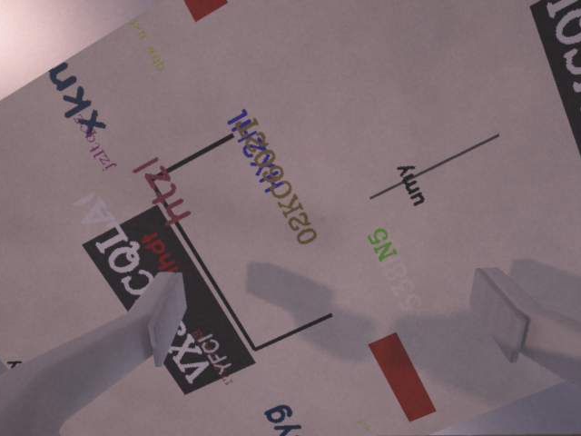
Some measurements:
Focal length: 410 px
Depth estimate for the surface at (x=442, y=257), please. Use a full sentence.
The surface at (x=442, y=257) appears at a camera distance of 0.164 m.
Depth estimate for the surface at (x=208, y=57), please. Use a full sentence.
The surface at (x=208, y=57) appears at a camera distance of 0.146 m.
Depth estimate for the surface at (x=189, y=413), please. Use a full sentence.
The surface at (x=189, y=413) appears at a camera distance of 0.187 m.
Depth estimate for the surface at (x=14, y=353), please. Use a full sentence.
The surface at (x=14, y=353) appears at a camera distance of 0.181 m.
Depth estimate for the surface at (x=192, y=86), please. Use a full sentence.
The surface at (x=192, y=86) appears at a camera distance of 0.149 m.
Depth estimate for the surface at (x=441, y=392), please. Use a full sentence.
The surface at (x=441, y=392) appears at a camera distance of 0.181 m.
